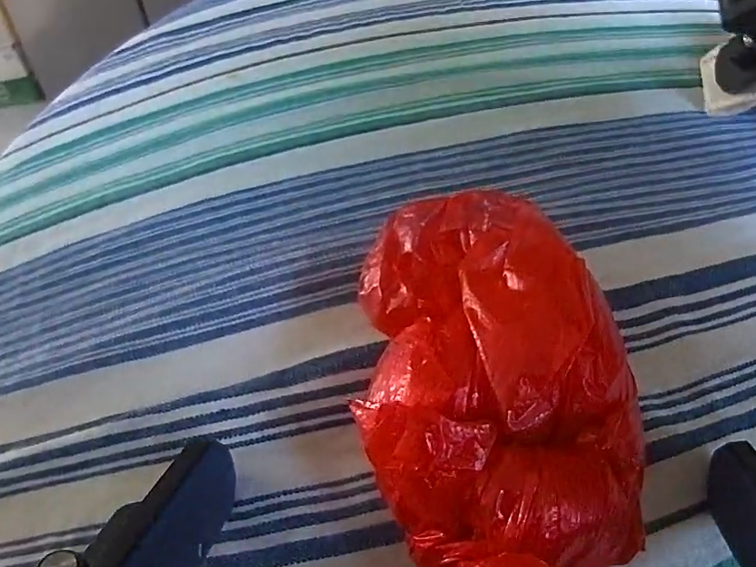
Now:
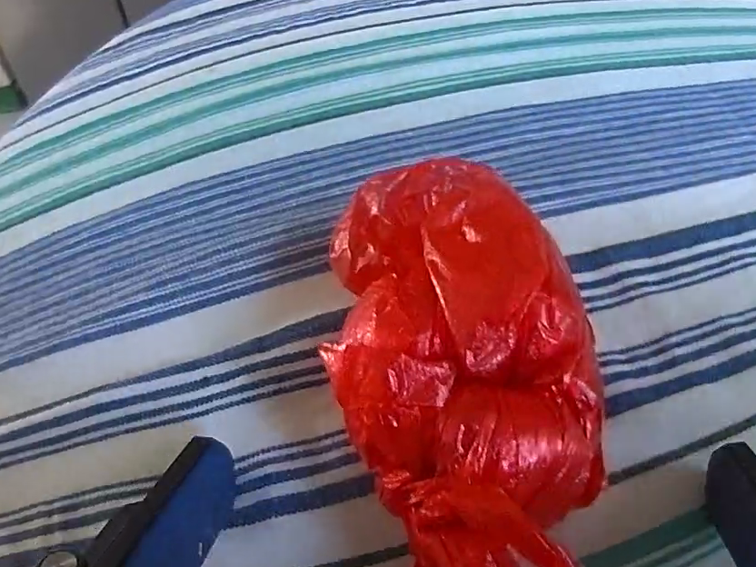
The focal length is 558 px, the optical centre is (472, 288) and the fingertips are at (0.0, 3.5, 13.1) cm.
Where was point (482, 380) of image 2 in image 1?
[522, 440]
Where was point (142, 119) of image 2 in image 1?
[160, 126]
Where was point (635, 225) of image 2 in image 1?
[673, 259]
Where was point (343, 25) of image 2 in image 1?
[370, 33]
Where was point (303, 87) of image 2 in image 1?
[328, 98]
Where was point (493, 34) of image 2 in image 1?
[526, 47]
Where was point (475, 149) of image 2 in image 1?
[510, 172]
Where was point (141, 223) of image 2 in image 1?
[158, 239]
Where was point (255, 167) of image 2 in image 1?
[278, 184]
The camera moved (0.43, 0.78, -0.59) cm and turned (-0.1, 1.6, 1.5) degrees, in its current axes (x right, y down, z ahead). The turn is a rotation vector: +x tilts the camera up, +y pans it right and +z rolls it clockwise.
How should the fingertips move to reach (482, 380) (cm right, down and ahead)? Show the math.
In image 1: (522, 440)
Lens distortion: small
With the camera's turn undone = (522, 440) rotated by (0.1, -1.6, -1.5) degrees = (510, 437)
Disparity in y = 437 - 380 = 57 px
Pixels from centre = 437 - 288 = 149 px
Depth = (focal length * move down - pixels from centre * move ahead) / disparity = (558 * 0.78 - 149 * (-0.59)) / 57 = (435.24 - (-87.91)) / 57 = 523.15 / 57 = 9.2 cm
Right of the camera = (x - centre x) * depth / focal length = (482 - 472) * 9.2 / 558 = 0.2 cm
Down from the camera = (y - centre y) * depth / focal length = (380 - 288) * 9.2 / 558 = 1.5 cm
From the fingertips = (right, down, depth) - fingertips = (0.2, 1.5, 9.2) - (0.0, 3.5, 13.1) = (0.2, -2.0, -3.9) cm
Between the fingers? no
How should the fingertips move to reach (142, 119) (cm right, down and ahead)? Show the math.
In image 1: (160, 126)
Lens distortion: too large to triangulate
Depth by eye ~ 17.8 cm
Right of the camera ~ -12.5 cm
Down from the camera ~ -6.4 cm
From the fingertips = (right, down, depth) - fingertips = (-12.5, -6.4, 17.8) - (0.0, 3.5, 13.1) = (-12.5, -9.9, 4.7) cm
Between the fingers? no
